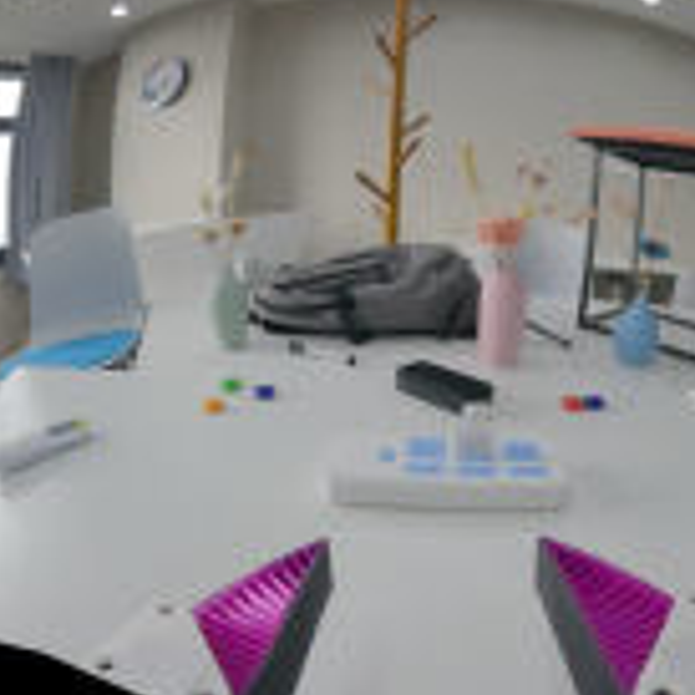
Answer this for the image: the spot at pixel (626, 332) closer to the camera than the spot at pixel (266, 27)?
Yes
Find the depth of the spot at pixel (180, 215). Answer in cm.
273
Which one is more distant from the lens: the spot at pixel (175, 352) or the spot at pixel (479, 73)?
spot at pixel (479, 73)
